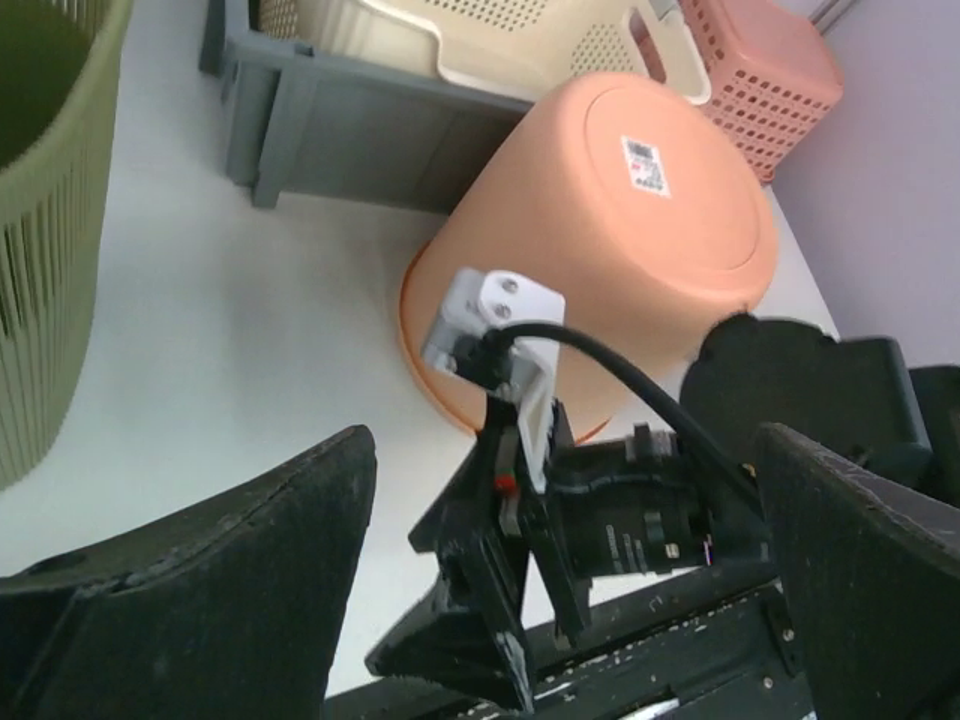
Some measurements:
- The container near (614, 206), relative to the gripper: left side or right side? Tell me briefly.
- Right.
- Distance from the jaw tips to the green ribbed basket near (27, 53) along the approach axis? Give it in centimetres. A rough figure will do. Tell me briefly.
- 24 cm in the pointing direction.
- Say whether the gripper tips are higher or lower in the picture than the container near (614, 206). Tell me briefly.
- In the picture, the gripper tips appear lower than the container near (614, 206).
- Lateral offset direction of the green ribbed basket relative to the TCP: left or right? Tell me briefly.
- Left for the green ribbed basket.
